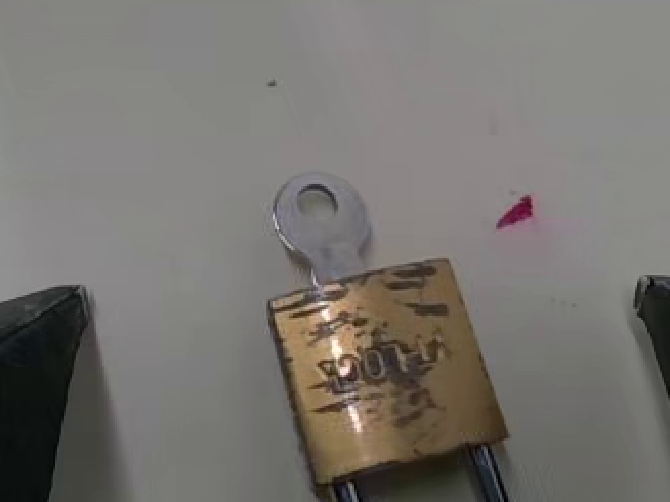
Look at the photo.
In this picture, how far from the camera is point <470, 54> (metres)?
0.125 metres

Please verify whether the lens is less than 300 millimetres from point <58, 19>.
Yes

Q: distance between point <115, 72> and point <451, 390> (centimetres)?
6.7 centimetres

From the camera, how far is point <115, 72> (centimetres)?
11.7 centimetres

